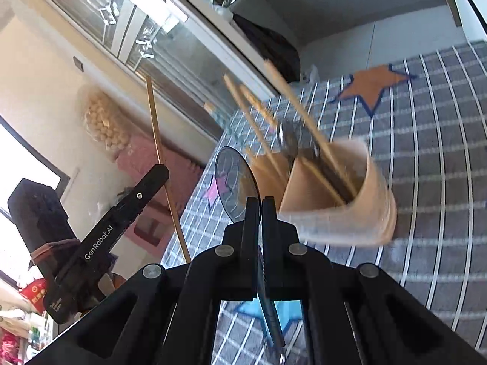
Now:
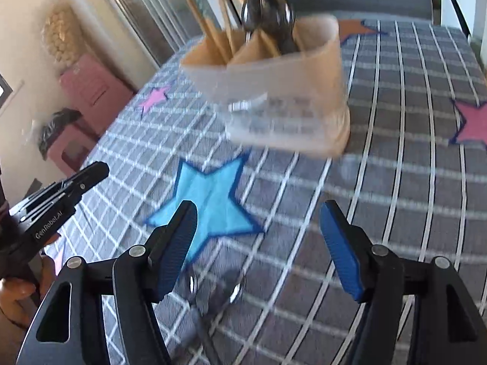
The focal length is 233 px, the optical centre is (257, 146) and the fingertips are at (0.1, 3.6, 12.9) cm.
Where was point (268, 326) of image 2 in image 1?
out of view
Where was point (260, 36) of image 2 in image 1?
[302, 163]
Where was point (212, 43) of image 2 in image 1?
[260, 172]
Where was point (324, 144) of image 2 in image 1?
[374, 239]
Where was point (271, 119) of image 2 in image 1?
[328, 224]
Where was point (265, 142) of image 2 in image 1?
[326, 240]
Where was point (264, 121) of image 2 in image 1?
[323, 226]
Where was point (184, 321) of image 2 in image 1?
out of view
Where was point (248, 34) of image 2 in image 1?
[290, 162]
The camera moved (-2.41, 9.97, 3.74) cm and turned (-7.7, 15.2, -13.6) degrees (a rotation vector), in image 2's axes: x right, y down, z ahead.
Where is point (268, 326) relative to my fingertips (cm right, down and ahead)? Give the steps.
Same point in image 1: out of view, so can't triangulate
Estimated depth ~ 16.0 cm
Right of the camera ~ 1.0 cm
Down from the camera ~ 15.9 cm
Offset = (right, down, depth) - fingertips = (1.0, 15.9, 16.0) - (0.1, 3.6, 12.9) = (0.9, 12.3, 3.1) cm
Between the fingers? no
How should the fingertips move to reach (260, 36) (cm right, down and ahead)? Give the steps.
Same point in image 1: (302, 163)
Lens distortion: too large to triangulate
Estimated depth ~ 22.1 cm
Right of the camera ~ 0.3 cm
Down from the camera ~ -11.4 cm
Offset = (right, down, depth) - fingertips = (0.3, -11.4, 22.1) - (0.1, 3.6, 12.9) = (0.2, -15.0, 9.2) cm
Between the fingers? no
